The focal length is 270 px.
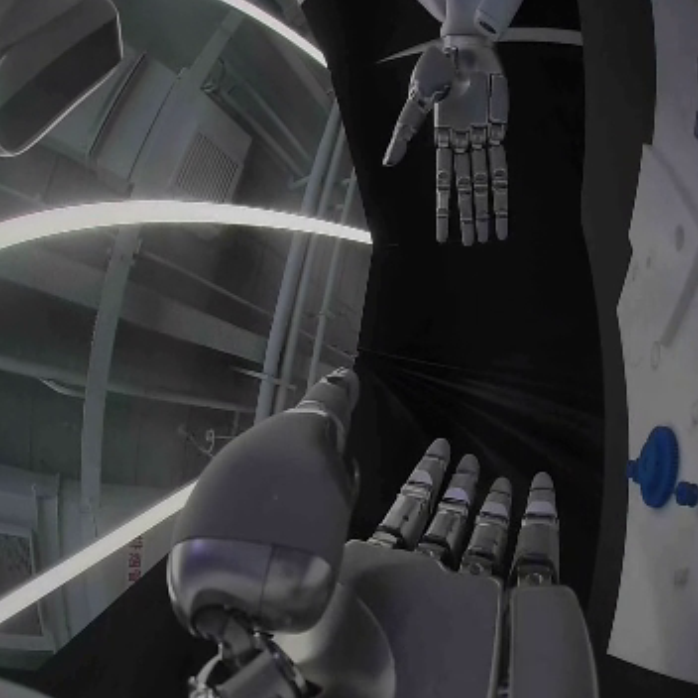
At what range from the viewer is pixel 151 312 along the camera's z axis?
1.762m

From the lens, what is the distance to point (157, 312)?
5.898ft

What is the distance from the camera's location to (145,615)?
49.3cm

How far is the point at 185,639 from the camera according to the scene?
47.5 centimetres
